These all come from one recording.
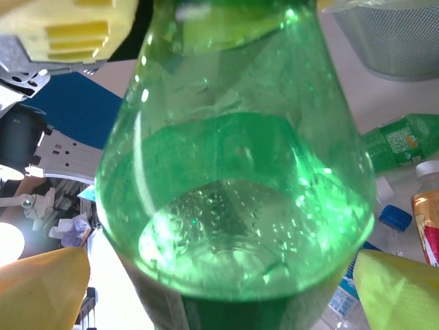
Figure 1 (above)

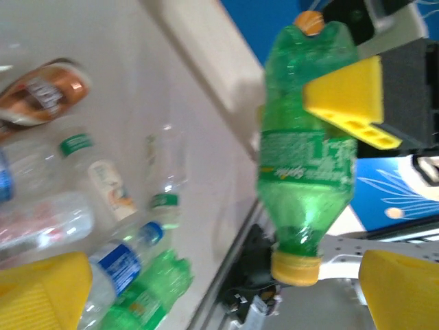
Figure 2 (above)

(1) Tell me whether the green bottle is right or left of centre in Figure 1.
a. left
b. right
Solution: b. right
